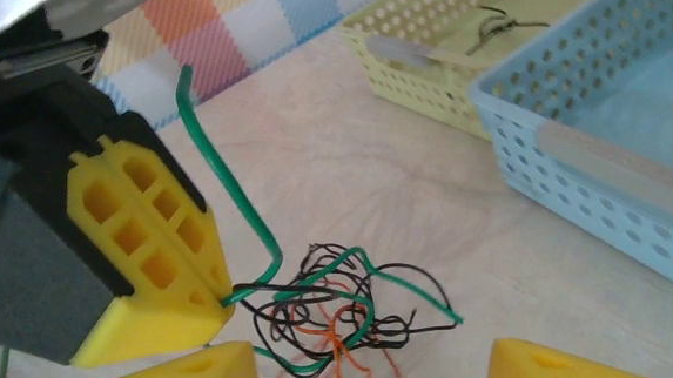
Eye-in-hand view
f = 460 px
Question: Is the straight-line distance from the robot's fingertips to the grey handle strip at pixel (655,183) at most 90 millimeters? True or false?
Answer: false

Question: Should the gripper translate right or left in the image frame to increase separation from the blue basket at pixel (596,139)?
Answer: left

